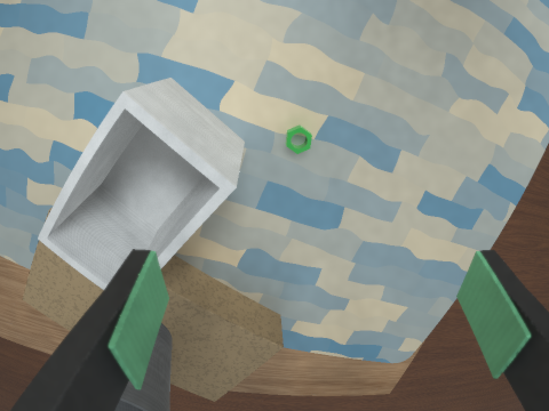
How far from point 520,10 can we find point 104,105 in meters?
0.323

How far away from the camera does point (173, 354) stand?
258 millimetres

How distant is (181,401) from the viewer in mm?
1677

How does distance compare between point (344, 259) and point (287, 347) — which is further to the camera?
point (287, 347)

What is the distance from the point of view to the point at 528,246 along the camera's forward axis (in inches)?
51.56

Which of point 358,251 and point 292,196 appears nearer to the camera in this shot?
point 292,196

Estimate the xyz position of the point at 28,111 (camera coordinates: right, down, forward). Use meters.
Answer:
(-0.191, -0.072, 0.204)

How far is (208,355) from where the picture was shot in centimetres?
25.8

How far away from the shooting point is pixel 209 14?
18.7cm

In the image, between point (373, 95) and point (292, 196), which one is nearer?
point (373, 95)

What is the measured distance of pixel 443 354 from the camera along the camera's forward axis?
1.604 metres

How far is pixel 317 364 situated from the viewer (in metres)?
0.330

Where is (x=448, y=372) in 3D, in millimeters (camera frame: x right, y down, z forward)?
(1065, 1038, 1699)

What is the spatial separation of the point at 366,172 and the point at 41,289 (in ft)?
0.905

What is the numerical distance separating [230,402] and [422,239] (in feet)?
6.013

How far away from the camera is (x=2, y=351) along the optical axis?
5.013ft

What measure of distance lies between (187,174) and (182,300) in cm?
9.1
